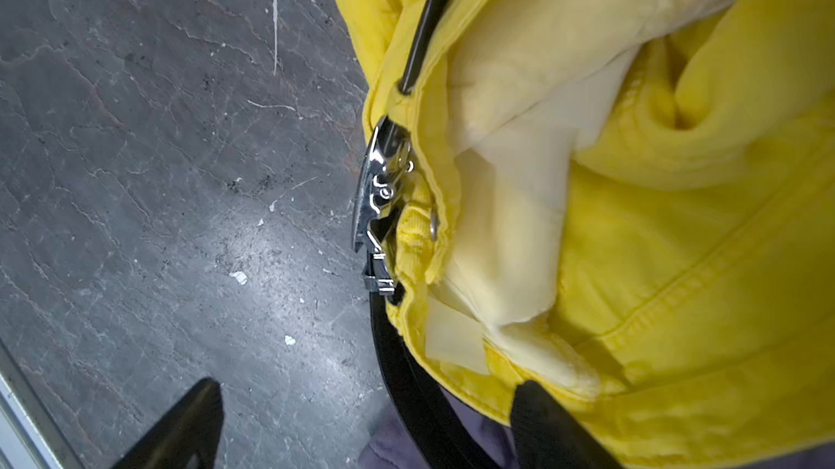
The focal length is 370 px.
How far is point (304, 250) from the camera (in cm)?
24.1
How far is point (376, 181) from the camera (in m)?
0.163
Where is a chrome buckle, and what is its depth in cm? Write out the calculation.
Position in the image: (386, 161)
Edges: (369, 291), (392, 121)
Span in pixels = √((392 - 369)² + (291 - 121)²) = 172 px
Physical span ≈ 8.1 cm
Distance from the camera = focal length × physical span / span in pixels = 370 × 8.1 / 172 = 17.4 cm
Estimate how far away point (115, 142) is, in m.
0.258
